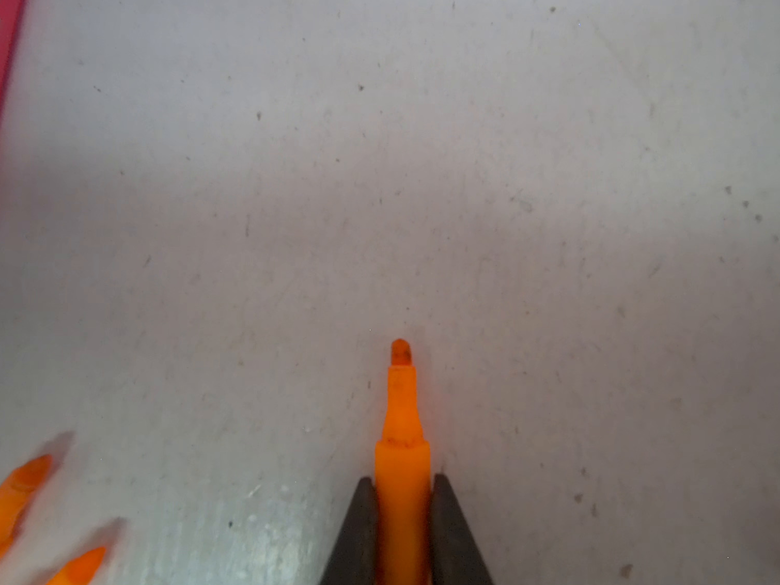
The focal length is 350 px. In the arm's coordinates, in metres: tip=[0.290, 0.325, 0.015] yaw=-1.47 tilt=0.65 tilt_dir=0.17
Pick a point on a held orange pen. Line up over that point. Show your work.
Held orange pen: at (402, 451)
Where the gripper would land: (403, 496)
Gap right in the image ≈ 0.000 m
Gap up in the image ≈ 0.013 m
Image right, in the arm's axes = (cos(yaw), sin(yaw)) = (cos(-1.47), sin(-1.47)) = (0.101, -0.995)
Image up, in the arm's axes = (-sin(yaw), cos(yaw)) = (0.995, 0.101)
Move = gap right × image right + gap up × image up = 0.000 × (0.101, -0.995) + 0.013 × (0.995, 0.101) = (0.013, 0.001) m
Target = tip + move = (0.290, 0.325) + (0.013, 0.001) = (0.303, 0.326) m
Length of the move = √(0.013² + 0.001²) = 0.013 m
Lined up already (within 0.02 m)? 0.013 < 0.02, so yes
